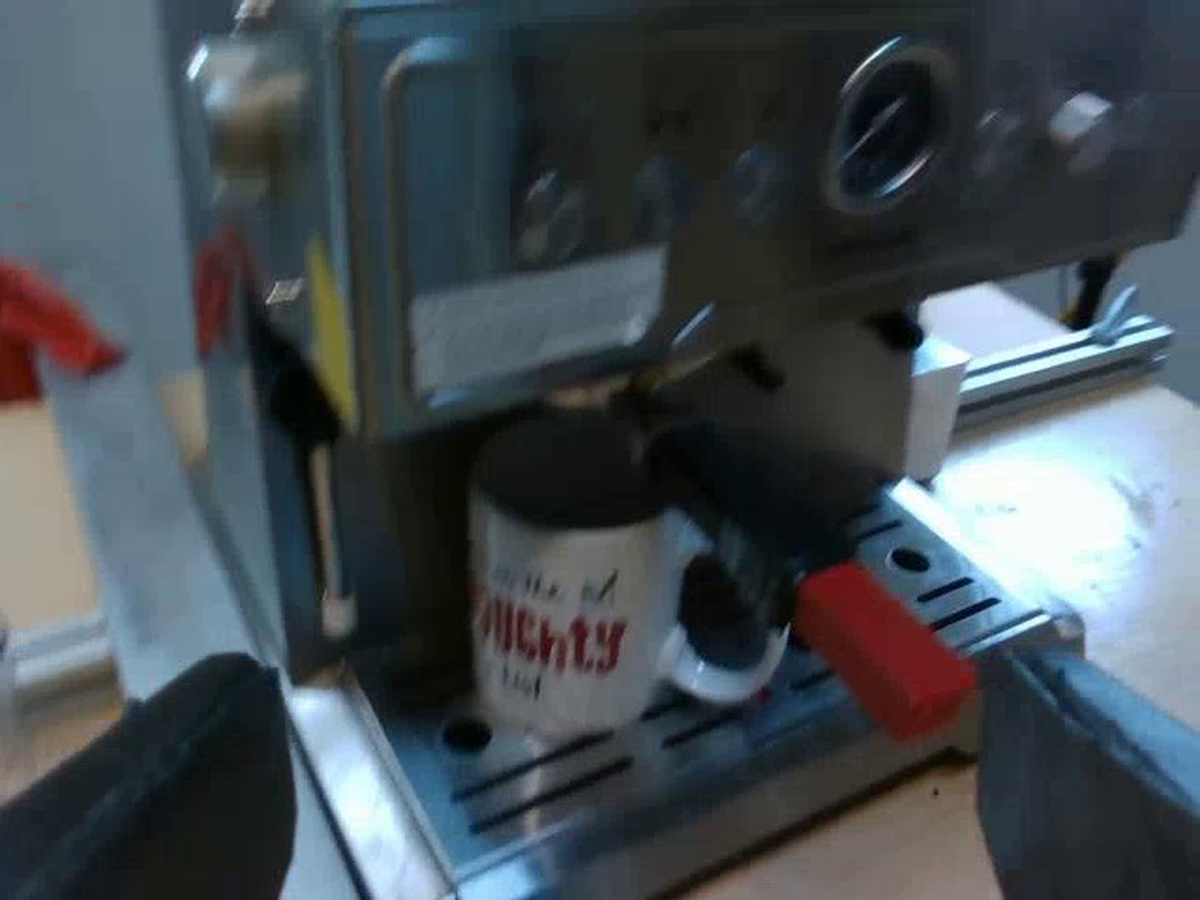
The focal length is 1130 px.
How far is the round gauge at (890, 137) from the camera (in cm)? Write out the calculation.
Physical size ≈ 4.4 cm
Endpoints: (873, 210), (912, 44)
Size in pixels = √((912 - 873)² + (210 - 44)²) = 171 px
Depth = focal length × physical size / size in pixels = 1130 × 4.4 / 171 = 29.1 cm
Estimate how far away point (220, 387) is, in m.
0.445
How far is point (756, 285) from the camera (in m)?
0.316
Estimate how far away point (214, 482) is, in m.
0.527
